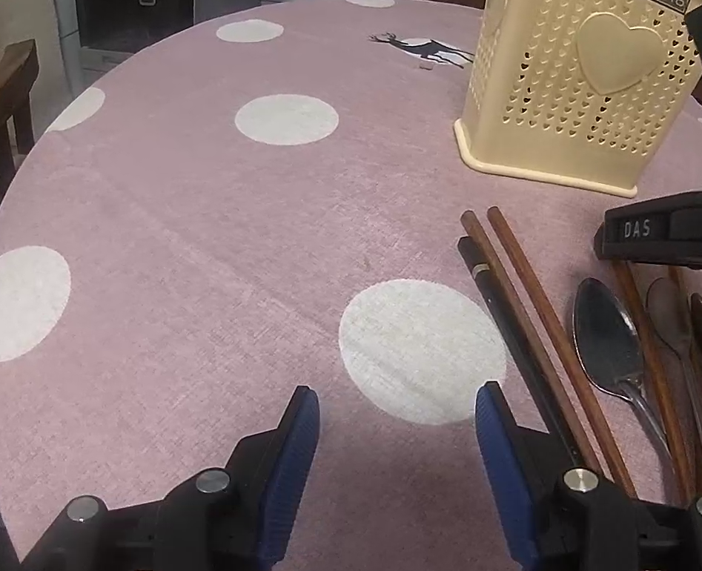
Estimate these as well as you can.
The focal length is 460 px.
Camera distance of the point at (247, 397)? 16.1 cm.
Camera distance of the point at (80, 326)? 17.3 cm.
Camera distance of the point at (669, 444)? 14.9 cm.
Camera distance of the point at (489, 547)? 13.0 cm.
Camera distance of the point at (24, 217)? 21.1 cm.
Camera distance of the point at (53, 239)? 20.3 cm.
